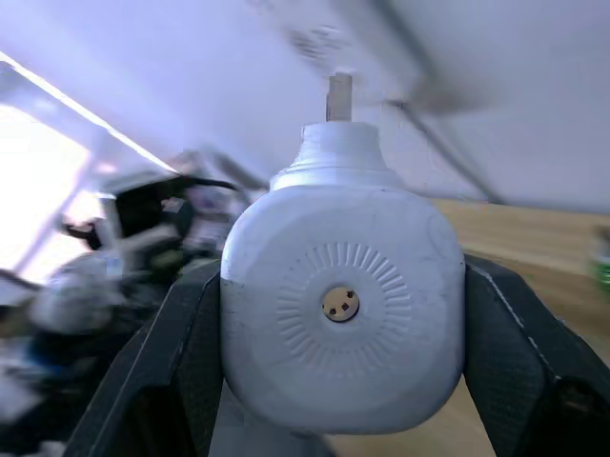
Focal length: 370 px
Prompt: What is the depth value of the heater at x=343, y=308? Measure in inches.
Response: Roughly 3.3 in.

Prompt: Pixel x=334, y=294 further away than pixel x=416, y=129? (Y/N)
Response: N

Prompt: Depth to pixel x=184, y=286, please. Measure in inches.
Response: Around 3.1 in.

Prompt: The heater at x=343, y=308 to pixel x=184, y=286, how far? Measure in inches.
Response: Straight line: 1.4 in.

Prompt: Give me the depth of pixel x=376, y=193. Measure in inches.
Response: Estimated at 3.3 in.

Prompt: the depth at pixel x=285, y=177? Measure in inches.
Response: It's 3.7 in away.

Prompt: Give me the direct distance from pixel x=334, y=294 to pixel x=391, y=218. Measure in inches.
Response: It's about 0.8 in.

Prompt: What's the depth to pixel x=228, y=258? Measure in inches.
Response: The camera is 3.3 in from pixel x=228, y=258.

